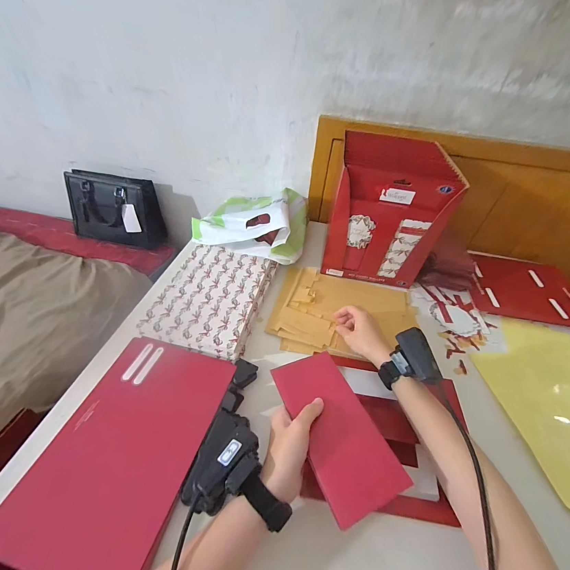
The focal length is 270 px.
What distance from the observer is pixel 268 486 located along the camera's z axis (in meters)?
0.270

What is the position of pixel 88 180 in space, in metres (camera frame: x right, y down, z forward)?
(-0.577, -0.308, 0.792)

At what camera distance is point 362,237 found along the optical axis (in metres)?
0.529

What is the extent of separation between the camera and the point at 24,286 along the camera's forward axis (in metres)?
0.666

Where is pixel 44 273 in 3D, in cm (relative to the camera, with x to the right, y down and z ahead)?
(-62.7, -3.1, 70.1)

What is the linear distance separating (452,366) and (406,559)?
289 millimetres

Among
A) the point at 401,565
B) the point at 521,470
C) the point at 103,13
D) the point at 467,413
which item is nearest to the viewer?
the point at 401,565

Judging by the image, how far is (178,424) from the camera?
1.411ft

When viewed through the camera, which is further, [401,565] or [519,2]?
[519,2]

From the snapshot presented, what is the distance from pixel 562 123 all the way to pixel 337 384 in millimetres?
724

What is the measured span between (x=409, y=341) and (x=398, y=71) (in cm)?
55.6

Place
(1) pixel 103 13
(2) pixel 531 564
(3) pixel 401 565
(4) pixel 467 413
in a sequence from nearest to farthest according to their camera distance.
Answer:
1. (2) pixel 531 564
2. (3) pixel 401 565
3. (4) pixel 467 413
4. (1) pixel 103 13

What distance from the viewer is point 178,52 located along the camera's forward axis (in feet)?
2.054

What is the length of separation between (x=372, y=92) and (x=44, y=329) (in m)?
0.878

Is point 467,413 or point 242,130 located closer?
point 467,413

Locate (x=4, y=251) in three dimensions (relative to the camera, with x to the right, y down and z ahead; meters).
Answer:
(-0.789, -0.093, 0.756)

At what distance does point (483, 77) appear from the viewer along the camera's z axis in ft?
1.766

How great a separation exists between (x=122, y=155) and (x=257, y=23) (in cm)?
51.2

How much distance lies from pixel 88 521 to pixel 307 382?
30.9 cm

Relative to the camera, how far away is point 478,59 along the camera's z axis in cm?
52.2

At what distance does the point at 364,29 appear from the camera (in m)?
0.525

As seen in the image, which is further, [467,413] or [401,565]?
[467,413]

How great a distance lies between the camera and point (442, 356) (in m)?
0.485
